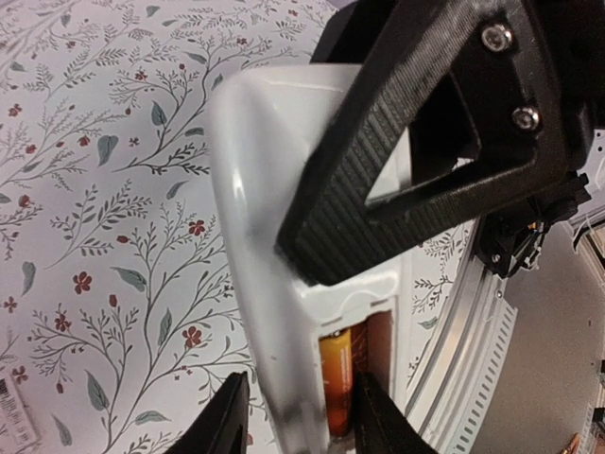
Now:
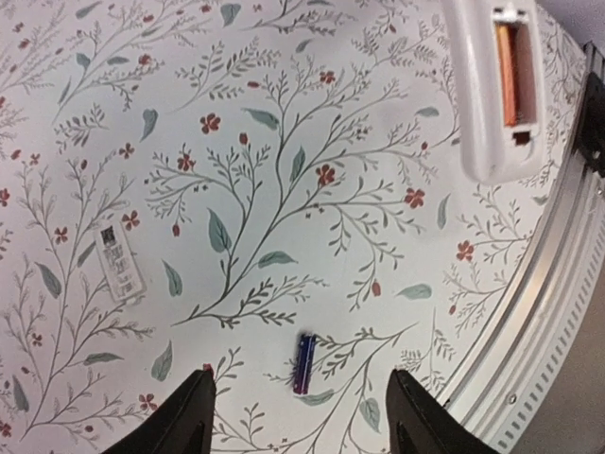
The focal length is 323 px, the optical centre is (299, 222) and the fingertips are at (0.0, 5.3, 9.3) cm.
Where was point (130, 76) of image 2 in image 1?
[11, 220]
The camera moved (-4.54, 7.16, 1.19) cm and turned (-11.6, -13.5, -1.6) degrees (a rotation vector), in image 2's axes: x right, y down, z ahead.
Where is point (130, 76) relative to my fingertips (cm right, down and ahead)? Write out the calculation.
In image 1: (11, 220)
Lens distortion: too large to triangulate
Depth by eye: about 23.0 cm
Right of the camera: about -14.4 cm
Down from the camera: about -12.4 cm
Offset = (right, down, depth) - fingertips = (-14.4, -12.4, 23.0) - (0.0, 5.3, 9.3) = (-14.4, -17.7, 13.7) cm
Between the fingers? no
